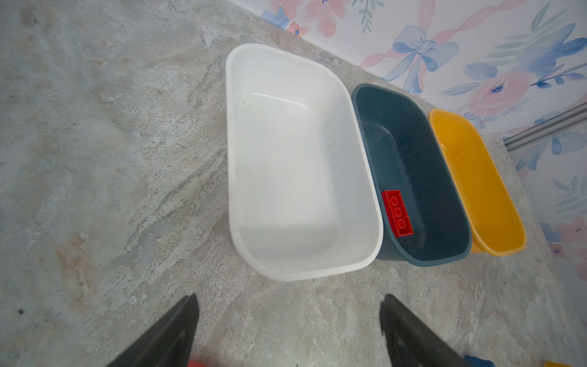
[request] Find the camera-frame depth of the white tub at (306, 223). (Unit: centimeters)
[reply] approx. 25.9 centimeters
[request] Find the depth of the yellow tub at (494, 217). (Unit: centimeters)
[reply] approx. 38.6 centimeters
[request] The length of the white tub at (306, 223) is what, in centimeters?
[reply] approx. 24.7 centimeters
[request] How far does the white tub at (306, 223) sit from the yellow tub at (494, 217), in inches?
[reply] approx. 15.1 inches
